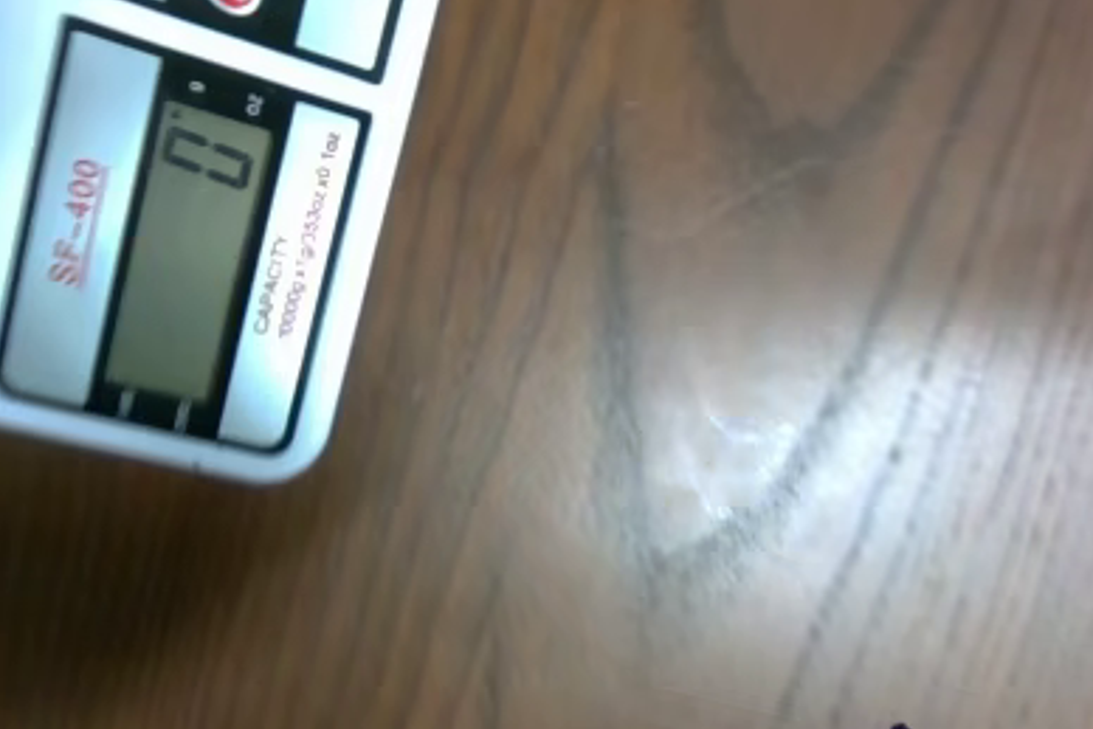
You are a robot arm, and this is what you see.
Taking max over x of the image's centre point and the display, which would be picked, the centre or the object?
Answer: The centre.
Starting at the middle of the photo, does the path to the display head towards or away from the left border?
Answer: Towards.
